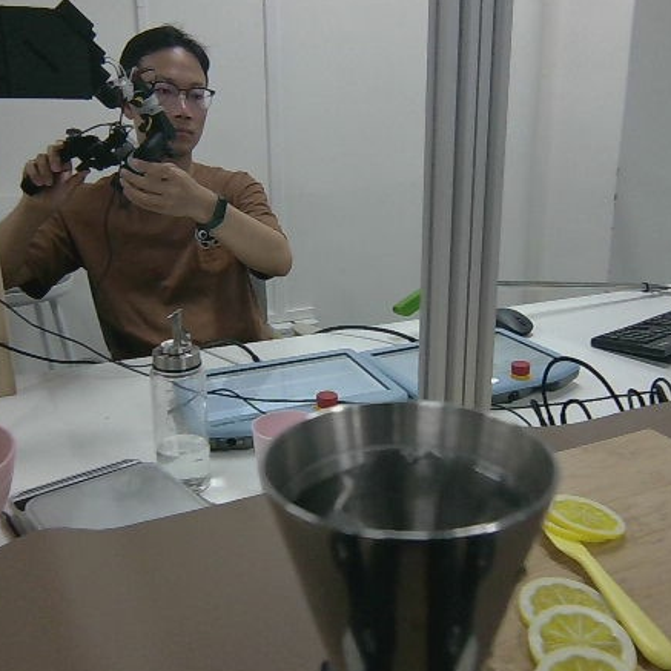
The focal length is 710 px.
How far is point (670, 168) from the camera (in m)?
2.489
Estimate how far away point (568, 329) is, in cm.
139.6
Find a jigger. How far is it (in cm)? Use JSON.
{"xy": [409, 504], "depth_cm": 12.8}
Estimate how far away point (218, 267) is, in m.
1.539
